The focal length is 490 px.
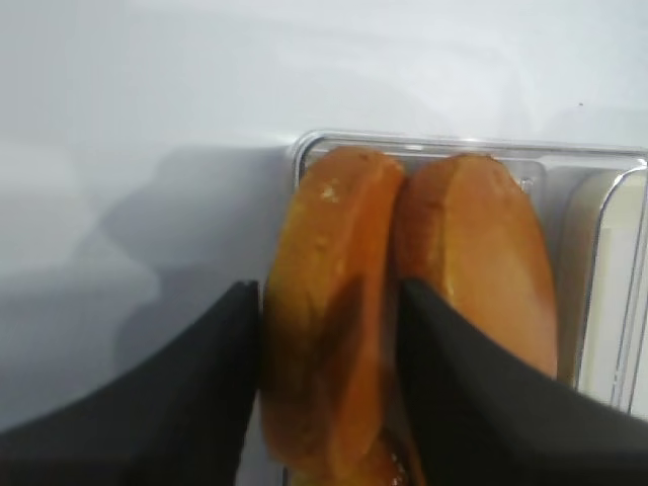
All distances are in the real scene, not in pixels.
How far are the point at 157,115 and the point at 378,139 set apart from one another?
0.081 m

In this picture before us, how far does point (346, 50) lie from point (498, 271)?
0.096 metres

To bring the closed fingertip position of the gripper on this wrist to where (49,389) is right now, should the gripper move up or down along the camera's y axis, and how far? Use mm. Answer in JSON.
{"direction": "down", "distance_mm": 31}

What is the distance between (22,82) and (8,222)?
0.146ft

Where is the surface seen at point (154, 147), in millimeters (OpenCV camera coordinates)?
(-58, -25, 170)

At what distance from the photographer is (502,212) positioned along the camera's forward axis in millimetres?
173

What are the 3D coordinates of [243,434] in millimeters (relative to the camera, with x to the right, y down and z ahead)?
(-17, 45, 105)

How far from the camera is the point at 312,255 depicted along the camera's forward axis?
111 millimetres

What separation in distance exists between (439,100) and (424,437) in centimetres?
13.6

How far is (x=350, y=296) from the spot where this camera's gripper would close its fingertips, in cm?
1.1

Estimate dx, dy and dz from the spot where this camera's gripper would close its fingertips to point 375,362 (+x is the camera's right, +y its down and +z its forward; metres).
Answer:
(0.013, 0.011, 0.015)

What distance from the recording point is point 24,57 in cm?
15.5

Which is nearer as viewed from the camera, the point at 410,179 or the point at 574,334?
the point at 410,179

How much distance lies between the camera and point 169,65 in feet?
0.550

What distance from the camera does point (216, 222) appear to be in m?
0.180

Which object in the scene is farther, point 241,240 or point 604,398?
point 604,398

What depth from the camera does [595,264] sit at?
0.234 m

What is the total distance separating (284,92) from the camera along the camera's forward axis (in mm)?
180

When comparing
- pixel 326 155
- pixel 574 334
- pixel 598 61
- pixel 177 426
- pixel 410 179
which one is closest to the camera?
pixel 177 426

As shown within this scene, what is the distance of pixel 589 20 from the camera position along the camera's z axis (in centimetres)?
21.1

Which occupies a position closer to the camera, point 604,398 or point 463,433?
point 463,433

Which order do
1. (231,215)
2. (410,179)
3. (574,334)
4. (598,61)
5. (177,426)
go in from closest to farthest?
(177,426)
(410,179)
(231,215)
(598,61)
(574,334)

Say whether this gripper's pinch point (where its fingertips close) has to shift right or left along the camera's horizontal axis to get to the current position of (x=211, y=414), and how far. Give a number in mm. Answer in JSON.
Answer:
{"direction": "left", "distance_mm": 19}

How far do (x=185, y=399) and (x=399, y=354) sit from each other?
0.206ft

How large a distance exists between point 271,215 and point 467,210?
0.072 meters

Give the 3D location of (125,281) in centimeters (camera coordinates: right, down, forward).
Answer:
(-7.0, 2.2, 17.5)

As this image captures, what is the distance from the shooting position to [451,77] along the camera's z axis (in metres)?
0.198
